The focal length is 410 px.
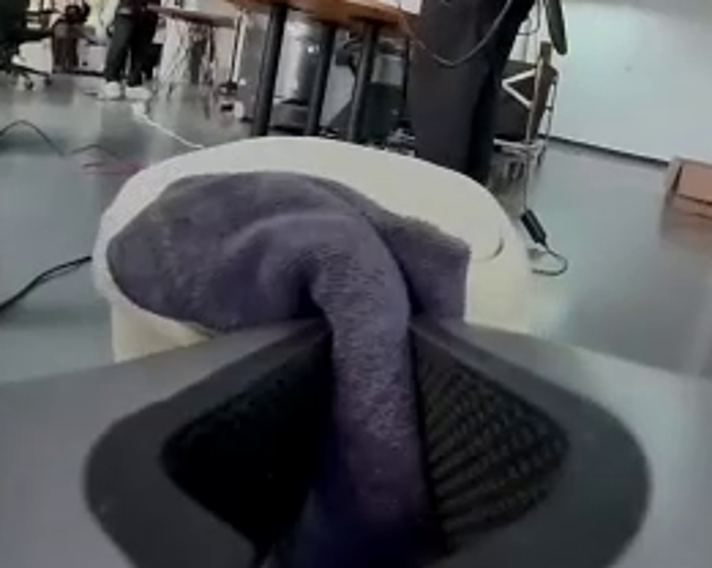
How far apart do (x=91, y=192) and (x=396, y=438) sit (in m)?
1.328

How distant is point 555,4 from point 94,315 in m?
1.481

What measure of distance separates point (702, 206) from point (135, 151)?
3.090 meters

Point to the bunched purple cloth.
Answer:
(285, 249)

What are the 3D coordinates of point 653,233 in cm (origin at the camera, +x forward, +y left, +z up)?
(169.4, -136.8, 13.7)

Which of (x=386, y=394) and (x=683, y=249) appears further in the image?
(x=683, y=249)

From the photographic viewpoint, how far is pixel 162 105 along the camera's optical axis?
2759 mm

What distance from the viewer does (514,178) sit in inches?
92.37

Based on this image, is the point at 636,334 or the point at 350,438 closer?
the point at 350,438

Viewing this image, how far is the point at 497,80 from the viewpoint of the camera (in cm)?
117.2

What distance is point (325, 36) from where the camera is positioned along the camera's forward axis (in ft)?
5.607

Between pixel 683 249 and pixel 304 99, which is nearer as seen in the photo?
pixel 683 249

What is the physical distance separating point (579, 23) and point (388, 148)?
4.283 meters

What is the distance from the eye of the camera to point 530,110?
7.729ft

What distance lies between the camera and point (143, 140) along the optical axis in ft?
5.878

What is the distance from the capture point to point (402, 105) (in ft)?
6.844

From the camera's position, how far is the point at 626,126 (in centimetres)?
443.5

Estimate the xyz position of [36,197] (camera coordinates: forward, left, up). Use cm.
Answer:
(100.0, 90.2, 17.2)
